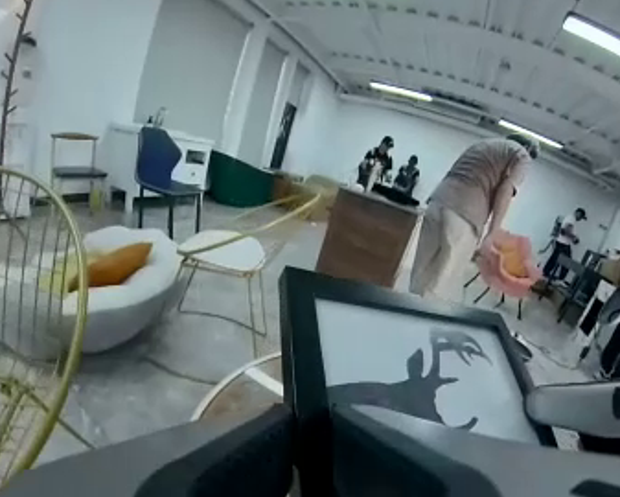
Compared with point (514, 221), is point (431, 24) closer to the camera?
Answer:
yep
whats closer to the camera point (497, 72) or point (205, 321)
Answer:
point (205, 321)
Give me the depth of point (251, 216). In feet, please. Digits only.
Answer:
11.4
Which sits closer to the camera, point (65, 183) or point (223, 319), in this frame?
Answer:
point (223, 319)
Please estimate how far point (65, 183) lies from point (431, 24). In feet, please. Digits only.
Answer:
14.4
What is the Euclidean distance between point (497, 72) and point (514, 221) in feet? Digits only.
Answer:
9.0
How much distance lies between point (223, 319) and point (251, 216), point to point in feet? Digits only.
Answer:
7.4
